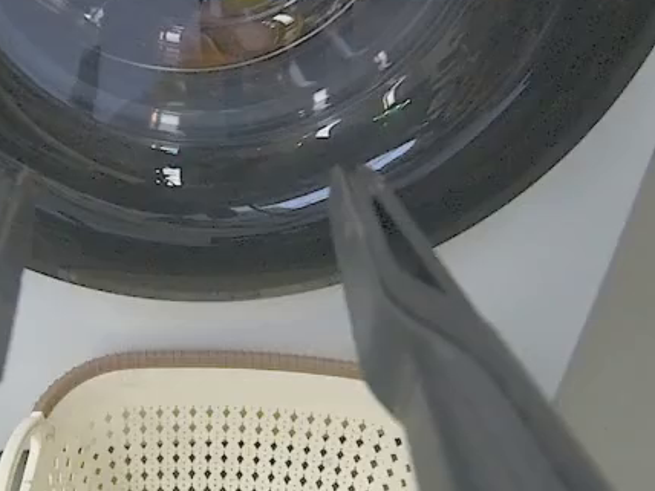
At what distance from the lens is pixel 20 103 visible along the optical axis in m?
0.420

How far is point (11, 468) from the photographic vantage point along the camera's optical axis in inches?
17.86

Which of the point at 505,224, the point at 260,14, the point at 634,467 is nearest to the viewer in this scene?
the point at 260,14

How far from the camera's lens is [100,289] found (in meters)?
0.480

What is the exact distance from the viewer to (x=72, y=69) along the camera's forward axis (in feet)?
1.465

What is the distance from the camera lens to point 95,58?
447 millimetres

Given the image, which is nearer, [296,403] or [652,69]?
[652,69]

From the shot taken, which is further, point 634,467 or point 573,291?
point 634,467

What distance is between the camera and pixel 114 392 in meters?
0.562

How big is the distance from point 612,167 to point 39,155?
15.16 inches

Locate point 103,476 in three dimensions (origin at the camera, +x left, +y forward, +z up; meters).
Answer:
(0.178, 0.597, -0.184)

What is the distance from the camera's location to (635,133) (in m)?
0.534

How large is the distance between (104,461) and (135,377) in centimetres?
8.4

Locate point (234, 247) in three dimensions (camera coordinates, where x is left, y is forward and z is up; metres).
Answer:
(0.060, 0.480, -0.002)

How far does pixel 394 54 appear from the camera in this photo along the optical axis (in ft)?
1.563

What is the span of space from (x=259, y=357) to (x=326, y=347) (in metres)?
0.056

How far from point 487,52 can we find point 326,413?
305 millimetres

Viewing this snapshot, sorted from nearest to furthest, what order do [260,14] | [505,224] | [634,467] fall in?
[260,14], [505,224], [634,467]

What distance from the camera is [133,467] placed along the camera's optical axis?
0.610 meters

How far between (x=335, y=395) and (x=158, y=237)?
20.5 centimetres

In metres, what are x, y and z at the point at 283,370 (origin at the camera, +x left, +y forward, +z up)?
(0.035, 0.582, -0.094)

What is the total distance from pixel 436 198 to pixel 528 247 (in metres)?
0.132
